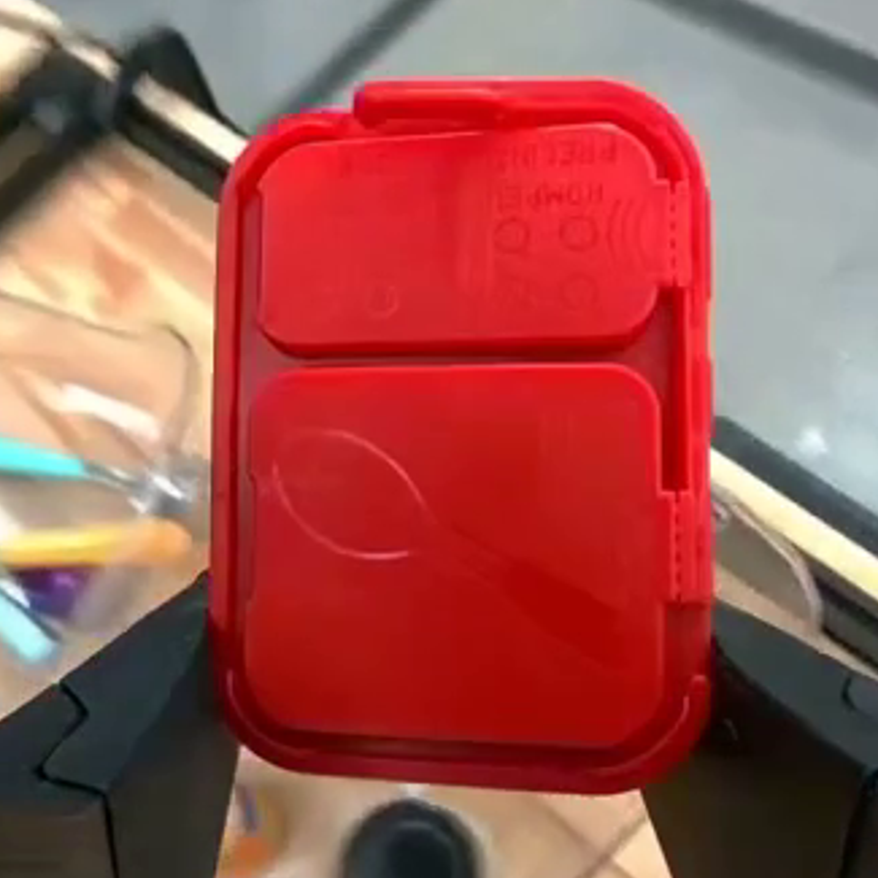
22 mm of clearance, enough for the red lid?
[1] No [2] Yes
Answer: 1
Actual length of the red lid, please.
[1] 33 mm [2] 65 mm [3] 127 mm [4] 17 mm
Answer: 2
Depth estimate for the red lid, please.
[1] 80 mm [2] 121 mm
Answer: 1
